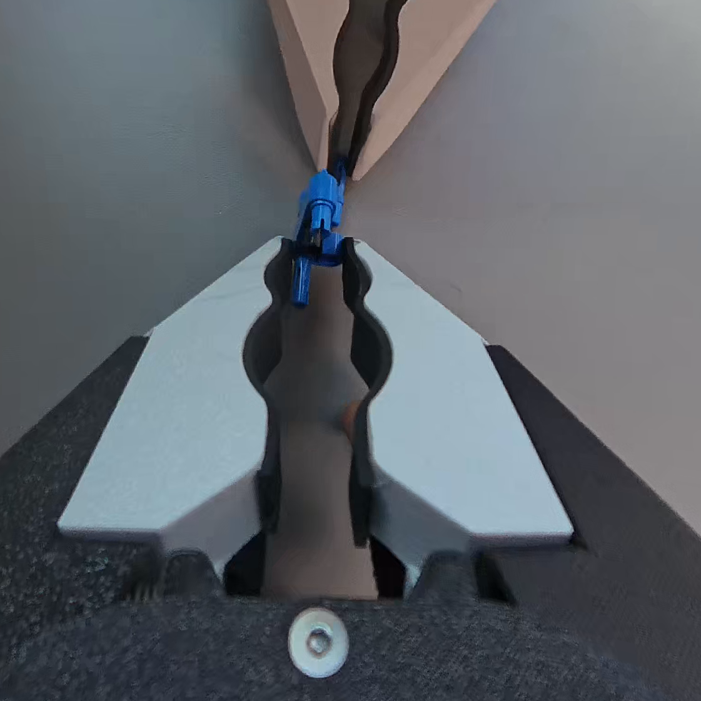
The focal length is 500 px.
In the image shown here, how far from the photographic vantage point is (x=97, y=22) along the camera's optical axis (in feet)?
0.475

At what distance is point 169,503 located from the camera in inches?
2.68

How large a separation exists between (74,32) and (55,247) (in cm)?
7.1

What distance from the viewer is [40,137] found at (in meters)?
0.140

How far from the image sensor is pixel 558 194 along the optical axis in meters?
0.179

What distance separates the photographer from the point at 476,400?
8.5 cm

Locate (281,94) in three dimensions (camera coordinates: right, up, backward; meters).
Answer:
(-0.023, 0.086, -0.158)

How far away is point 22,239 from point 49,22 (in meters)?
0.071

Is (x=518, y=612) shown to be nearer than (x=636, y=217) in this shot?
Yes

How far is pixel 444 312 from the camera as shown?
0.104 m

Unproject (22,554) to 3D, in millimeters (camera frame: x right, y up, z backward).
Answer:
(-40, -24, -62)

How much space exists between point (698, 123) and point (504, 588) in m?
0.211

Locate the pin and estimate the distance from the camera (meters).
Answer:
[323,192], 0.126 meters

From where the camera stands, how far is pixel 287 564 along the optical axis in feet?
0.491

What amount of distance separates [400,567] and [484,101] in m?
0.157

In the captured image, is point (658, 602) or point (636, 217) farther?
point (636, 217)

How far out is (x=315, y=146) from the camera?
0.480 ft
